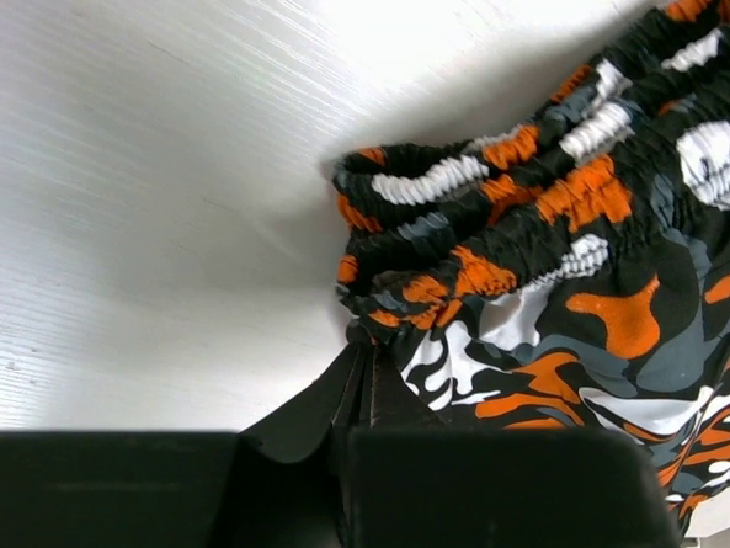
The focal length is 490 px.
(1) Give me the fingertip distance to the shorts at x=616, y=246. Roughly is fine.
Solution: 77 mm
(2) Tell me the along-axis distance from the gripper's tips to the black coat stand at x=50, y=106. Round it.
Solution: no black coat stand visible
